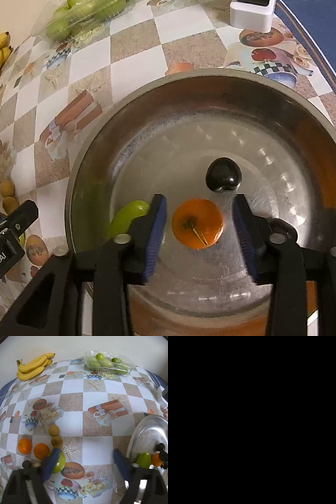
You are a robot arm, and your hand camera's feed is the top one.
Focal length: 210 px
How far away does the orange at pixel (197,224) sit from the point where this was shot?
0.130m
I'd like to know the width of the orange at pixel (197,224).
0.037m
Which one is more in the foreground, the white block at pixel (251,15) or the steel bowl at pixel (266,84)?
the steel bowl
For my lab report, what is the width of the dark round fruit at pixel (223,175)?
0.027m
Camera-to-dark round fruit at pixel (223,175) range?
0.148m
